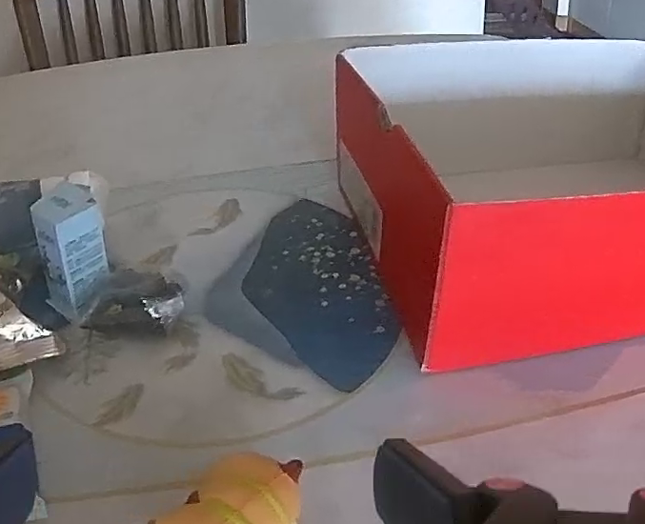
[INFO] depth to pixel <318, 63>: 75.2cm
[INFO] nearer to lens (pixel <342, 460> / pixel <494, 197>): pixel <342, 460>
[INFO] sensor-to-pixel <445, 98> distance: 51.4cm
